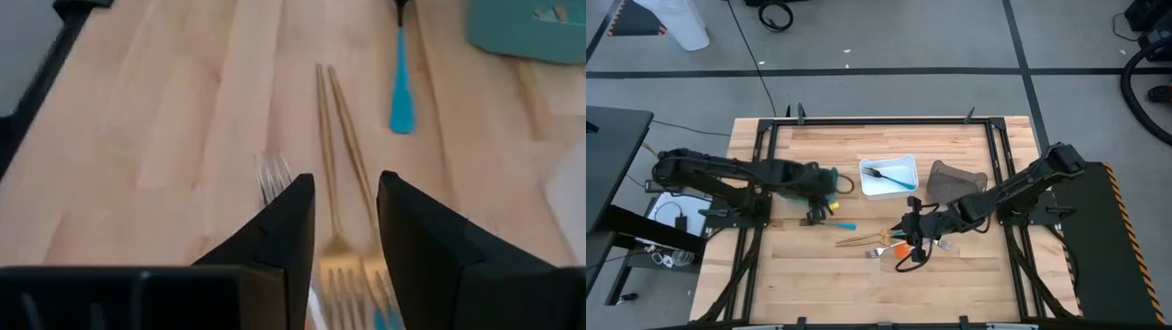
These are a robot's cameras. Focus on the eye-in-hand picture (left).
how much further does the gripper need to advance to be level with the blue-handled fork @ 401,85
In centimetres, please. 21.8
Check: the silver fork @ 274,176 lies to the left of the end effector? yes
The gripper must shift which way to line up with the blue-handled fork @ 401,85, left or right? right
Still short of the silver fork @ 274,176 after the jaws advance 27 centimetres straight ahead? no
